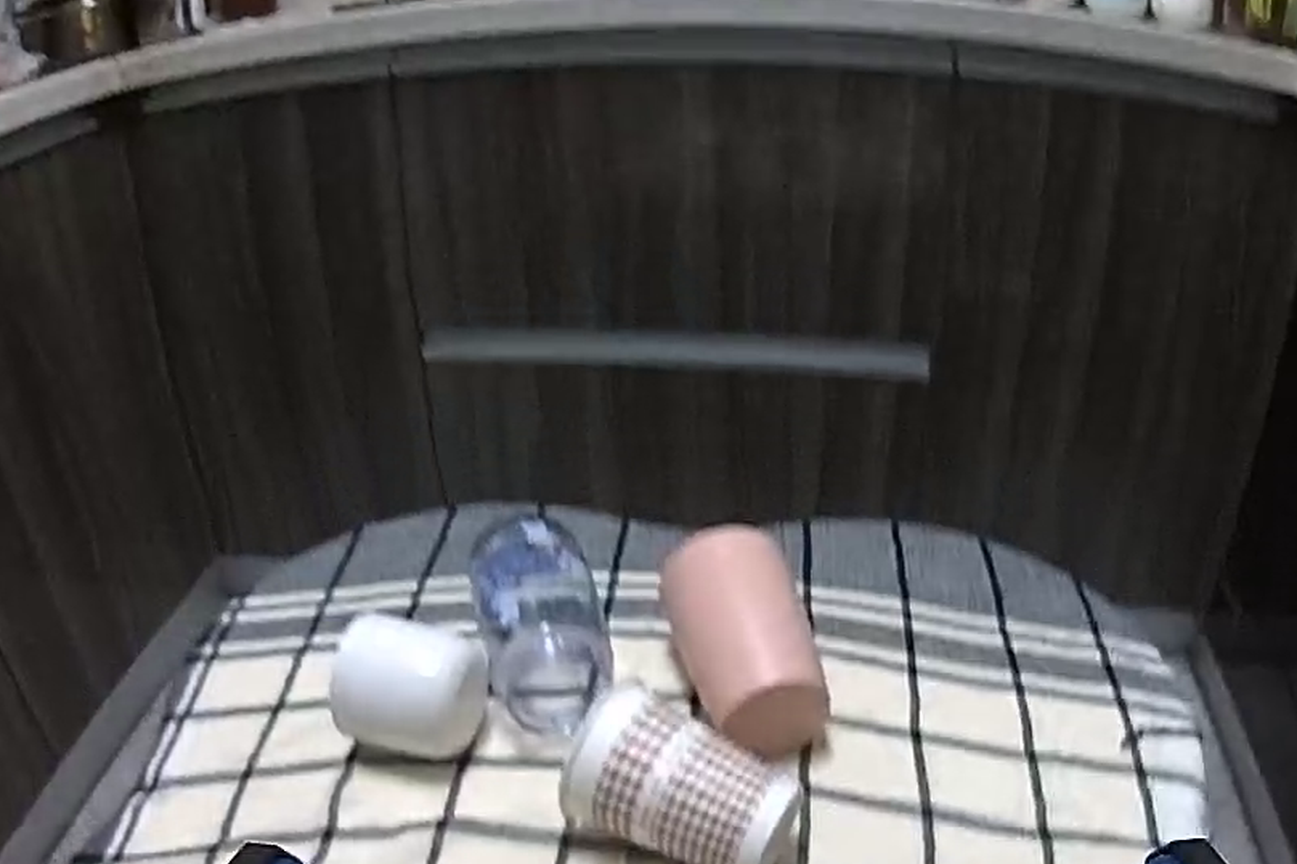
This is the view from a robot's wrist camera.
[request] If the arm slides the checked paper cup near (681, 784) to the right in the image, does that move it away from or toward the white cup near (408, 684)?
[A] toward
[B] away from
[reply] [B]
[request] To avoid crossing, the arm entering from the image's right edge should take which object, the pink cup near (742, 659) or the white cup near (408, 684)?
[A] the white cup
[B] the pink cup
[reply] [B]
